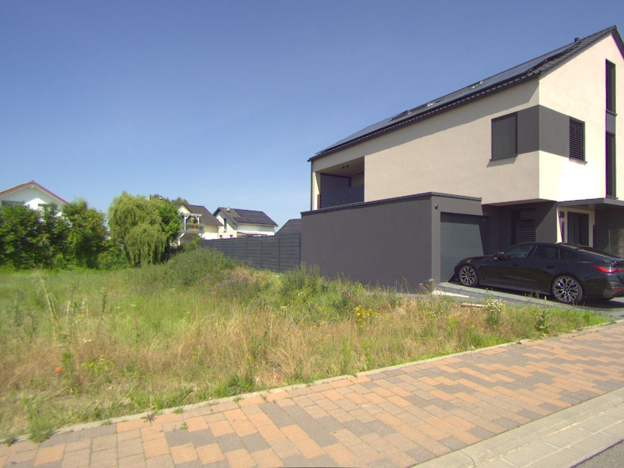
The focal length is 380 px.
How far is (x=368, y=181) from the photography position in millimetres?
18370

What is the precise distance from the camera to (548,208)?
1225 cm

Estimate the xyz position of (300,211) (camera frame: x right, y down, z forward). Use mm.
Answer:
(-558, -1045, 18862)

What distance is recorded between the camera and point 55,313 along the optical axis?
14.8 meters

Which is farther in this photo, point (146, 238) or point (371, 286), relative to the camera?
point (146, 238)

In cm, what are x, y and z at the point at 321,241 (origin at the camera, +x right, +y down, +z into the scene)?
(42, 34, 1751)

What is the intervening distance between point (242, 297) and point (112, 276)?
14.8 m

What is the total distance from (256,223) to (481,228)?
2357 inches

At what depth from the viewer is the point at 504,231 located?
13.5m

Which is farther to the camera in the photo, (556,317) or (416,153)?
(416,153)

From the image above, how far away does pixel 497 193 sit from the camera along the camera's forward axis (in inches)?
501

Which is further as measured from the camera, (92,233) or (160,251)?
(160,251)

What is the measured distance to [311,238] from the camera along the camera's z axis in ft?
58.8

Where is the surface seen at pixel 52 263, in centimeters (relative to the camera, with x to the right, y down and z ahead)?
(-2201, 240, 3283)

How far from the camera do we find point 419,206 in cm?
1233

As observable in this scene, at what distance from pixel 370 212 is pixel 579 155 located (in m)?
7.43

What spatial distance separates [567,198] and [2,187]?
166 feet

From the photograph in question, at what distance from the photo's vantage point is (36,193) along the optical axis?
44.2 m

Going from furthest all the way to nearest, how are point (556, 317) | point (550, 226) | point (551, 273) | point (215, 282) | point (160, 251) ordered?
1. point (160, 251)
2. point (215, 282)
3. point (550, 226)
4. point (551, 273)
5. point (556, 317)

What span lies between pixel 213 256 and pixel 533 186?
20.2 metres

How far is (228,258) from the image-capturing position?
78.1 ft

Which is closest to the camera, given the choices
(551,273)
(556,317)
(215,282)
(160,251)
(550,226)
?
(556,317)

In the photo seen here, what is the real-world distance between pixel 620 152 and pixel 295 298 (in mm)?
13824
